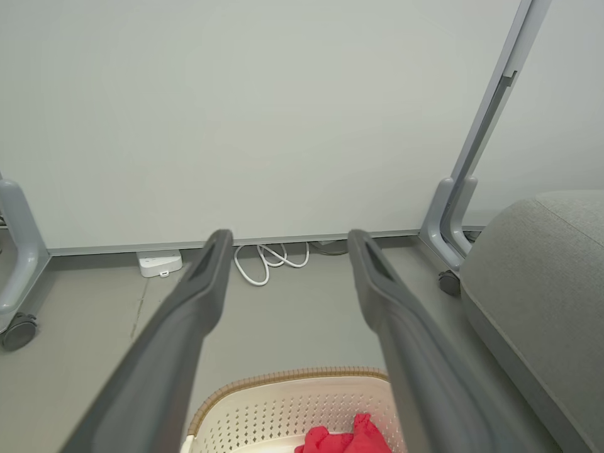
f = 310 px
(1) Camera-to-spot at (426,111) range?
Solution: ~65 cm
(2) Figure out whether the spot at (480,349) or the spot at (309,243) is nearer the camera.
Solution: the spot at (480,349)
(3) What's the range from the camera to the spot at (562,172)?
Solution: ~86 cm
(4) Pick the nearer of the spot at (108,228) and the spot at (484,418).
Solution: the spot at (484,418)
